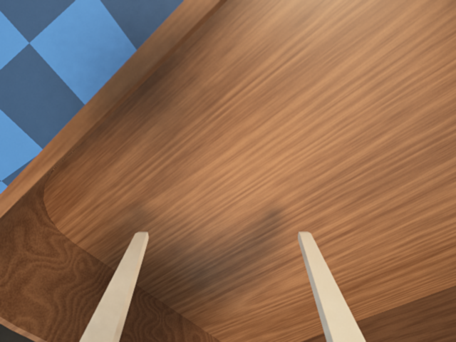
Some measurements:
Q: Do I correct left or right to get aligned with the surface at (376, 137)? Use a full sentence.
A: The surface at (376, 137) lies to the gripper's right.
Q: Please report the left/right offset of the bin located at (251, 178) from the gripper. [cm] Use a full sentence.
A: The left-right offset of the bin located at (251, 178) with respect to the end effector is 1.6 cm to the right.
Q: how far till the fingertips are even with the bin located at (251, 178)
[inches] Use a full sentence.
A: Projected onto the approach axis, the distance from the fingertips to the bin located at (251, 178) comes to 1.4 in.
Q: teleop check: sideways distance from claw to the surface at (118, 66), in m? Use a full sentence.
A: The sideways correction needed to align the end effector with the surface at (118, 66) is 0.049 m to the left.
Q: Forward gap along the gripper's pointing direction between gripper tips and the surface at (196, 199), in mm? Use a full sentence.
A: The axial distance from the jaws to the surface at (196, 199) is 36 mm.
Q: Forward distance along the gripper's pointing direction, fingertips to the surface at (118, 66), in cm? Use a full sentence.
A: In the pointing direction, the distance still to close between the jaws and the surface at (118, 66) is 4.3 cm.
